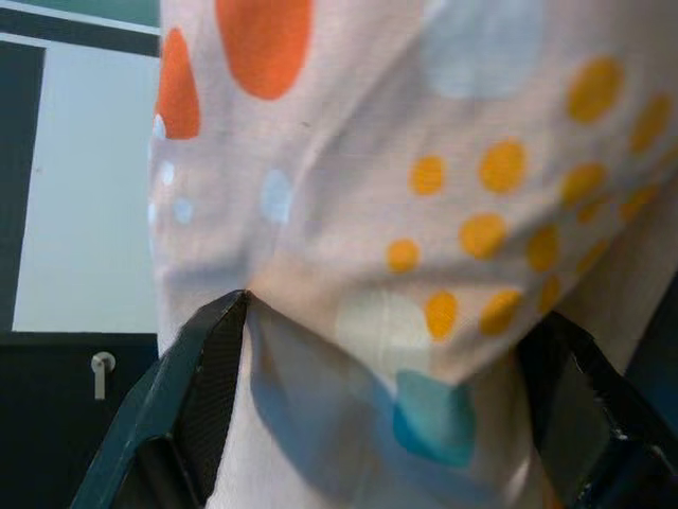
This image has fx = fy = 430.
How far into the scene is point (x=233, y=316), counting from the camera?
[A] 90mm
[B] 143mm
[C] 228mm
A
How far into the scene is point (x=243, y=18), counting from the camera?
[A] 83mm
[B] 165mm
A
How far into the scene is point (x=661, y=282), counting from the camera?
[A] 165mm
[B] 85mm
B
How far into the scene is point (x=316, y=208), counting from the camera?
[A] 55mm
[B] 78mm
B
